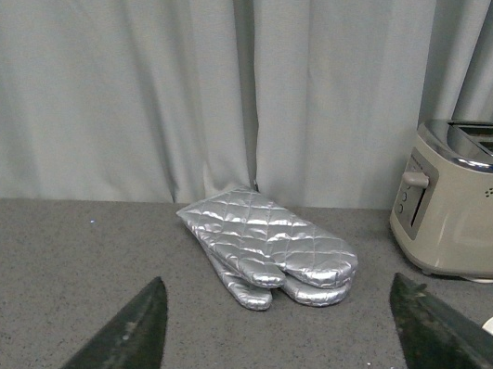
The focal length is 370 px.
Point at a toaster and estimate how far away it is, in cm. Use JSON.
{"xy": [463, 215], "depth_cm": 46.2}
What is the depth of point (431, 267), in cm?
51.6
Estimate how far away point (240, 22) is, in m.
0.533
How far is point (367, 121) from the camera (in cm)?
59.4
